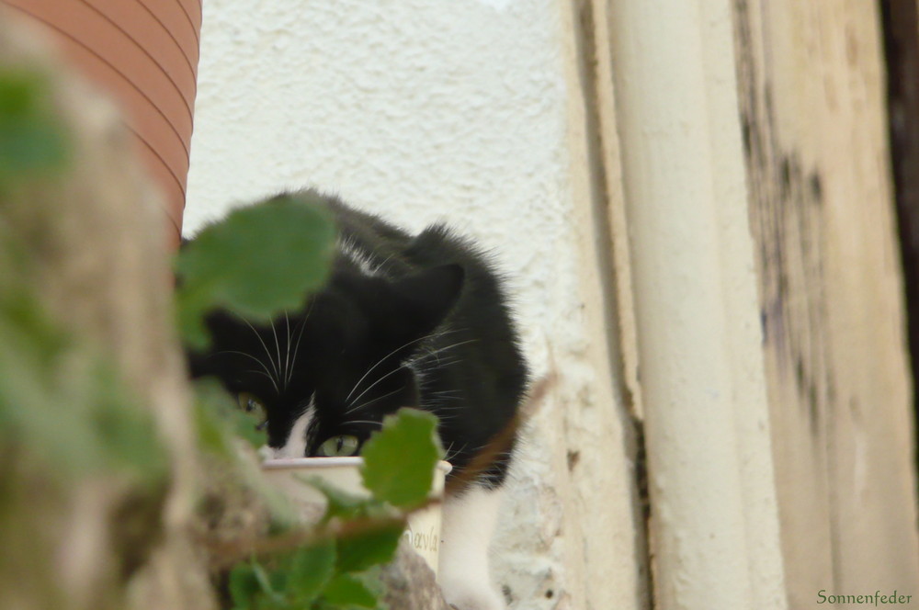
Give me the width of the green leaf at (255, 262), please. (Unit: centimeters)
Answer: approx. 3.4 centimeters
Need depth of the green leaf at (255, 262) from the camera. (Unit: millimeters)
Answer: approx. 486 millimeters
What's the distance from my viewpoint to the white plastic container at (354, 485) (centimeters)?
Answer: approx. 77.9 centimeters
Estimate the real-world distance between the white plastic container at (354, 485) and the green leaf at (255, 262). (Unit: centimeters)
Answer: approx. 31.2 centimeters
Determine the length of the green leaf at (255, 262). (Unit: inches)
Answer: approx. 2.2 inches
